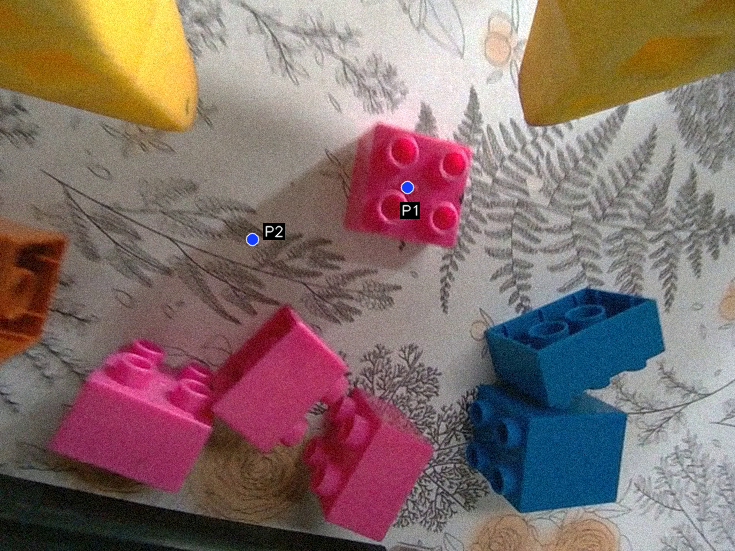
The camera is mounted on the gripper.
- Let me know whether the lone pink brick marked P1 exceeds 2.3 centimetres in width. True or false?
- True
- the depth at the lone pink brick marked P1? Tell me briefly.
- It's roughly 13.1 centimetres from the lens.
